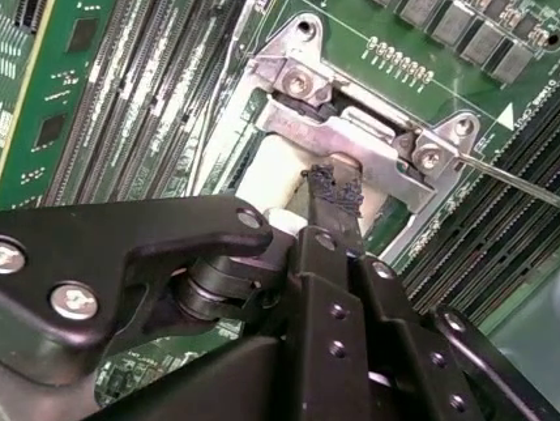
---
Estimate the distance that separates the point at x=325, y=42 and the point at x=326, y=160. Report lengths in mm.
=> 33
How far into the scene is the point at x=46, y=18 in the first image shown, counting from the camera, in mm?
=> 118
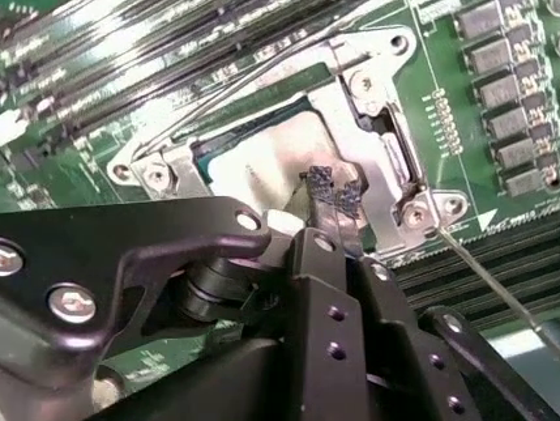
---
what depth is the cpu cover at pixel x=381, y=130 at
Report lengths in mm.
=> 159
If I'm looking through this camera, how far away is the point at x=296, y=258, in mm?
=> 110
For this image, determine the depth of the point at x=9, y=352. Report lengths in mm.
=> 66
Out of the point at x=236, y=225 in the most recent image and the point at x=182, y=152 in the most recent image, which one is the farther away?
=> point at x=182, y=152 in the most recent image
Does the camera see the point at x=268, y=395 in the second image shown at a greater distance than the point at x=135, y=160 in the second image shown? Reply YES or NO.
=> NO
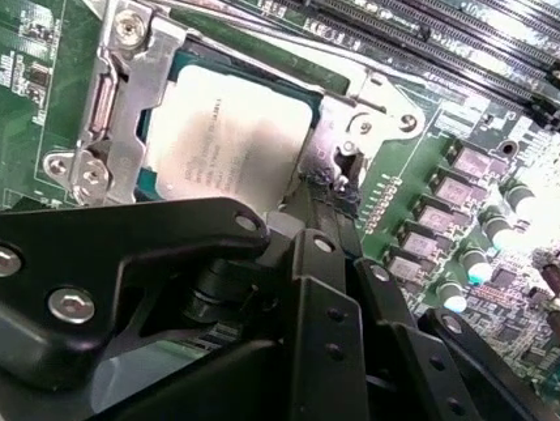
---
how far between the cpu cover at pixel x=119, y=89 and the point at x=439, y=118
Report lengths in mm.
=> 92
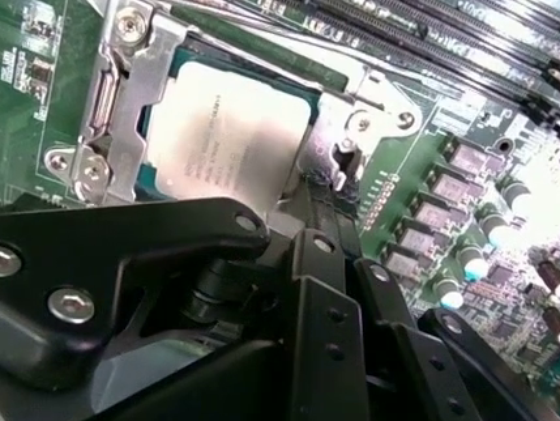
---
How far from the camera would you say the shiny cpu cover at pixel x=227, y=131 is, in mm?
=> 151
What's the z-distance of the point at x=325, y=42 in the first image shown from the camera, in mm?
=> 150
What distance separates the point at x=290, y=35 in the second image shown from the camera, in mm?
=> 147
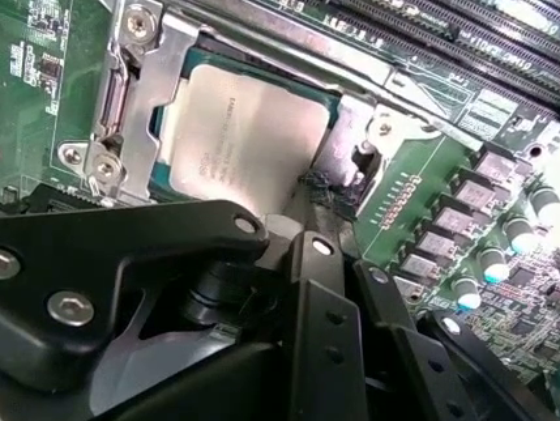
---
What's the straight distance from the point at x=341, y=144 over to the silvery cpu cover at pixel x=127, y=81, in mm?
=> 61
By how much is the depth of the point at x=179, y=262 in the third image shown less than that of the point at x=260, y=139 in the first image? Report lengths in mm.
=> 66
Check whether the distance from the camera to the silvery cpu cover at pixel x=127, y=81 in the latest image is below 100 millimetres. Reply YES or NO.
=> NO
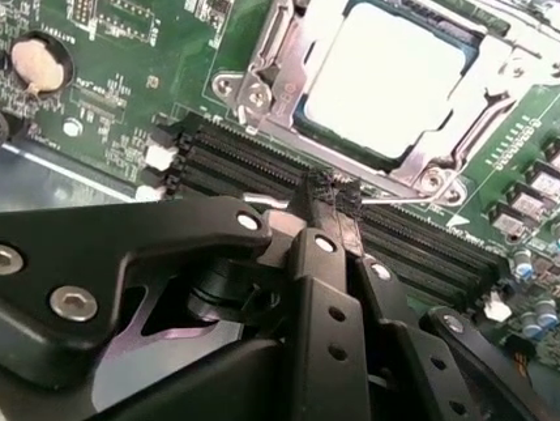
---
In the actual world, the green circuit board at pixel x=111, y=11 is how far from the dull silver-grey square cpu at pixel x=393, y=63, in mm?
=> 97
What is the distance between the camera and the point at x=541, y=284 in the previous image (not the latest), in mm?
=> 177
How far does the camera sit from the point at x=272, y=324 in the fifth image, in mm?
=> 99
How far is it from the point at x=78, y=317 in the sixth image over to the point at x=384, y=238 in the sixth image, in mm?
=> 160
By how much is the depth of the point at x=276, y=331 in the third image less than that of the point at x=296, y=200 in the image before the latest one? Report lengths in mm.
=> 56
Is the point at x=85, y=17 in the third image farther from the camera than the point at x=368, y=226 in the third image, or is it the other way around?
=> point at x=368, y=226 in the third image
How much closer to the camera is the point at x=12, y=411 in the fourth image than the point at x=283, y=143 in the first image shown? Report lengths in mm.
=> 91
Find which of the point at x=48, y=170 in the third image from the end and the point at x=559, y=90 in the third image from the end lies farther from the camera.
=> point at x=48, y=170 in the third image from the end
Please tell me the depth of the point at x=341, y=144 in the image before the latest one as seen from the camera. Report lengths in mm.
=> 146
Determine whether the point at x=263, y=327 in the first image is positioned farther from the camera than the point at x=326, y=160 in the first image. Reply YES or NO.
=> NO
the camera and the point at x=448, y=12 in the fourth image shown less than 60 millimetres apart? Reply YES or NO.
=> NO
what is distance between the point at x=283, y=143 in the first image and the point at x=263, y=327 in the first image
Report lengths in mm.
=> 65
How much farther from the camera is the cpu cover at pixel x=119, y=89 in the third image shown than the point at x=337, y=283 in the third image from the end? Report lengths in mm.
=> 42
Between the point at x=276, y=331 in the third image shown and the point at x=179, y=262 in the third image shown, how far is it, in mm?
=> 22
